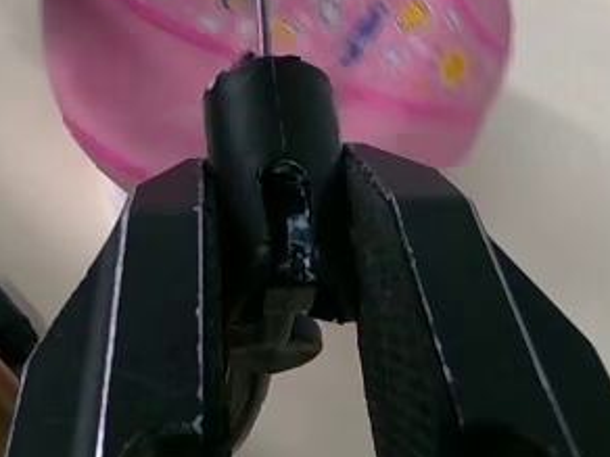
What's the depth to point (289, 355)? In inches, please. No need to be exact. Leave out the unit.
4

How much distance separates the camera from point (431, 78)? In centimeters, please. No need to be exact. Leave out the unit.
25

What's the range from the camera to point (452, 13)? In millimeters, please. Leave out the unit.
254

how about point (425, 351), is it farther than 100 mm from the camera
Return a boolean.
false

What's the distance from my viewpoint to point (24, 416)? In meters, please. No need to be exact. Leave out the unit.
0.06

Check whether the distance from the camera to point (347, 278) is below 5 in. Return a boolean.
true

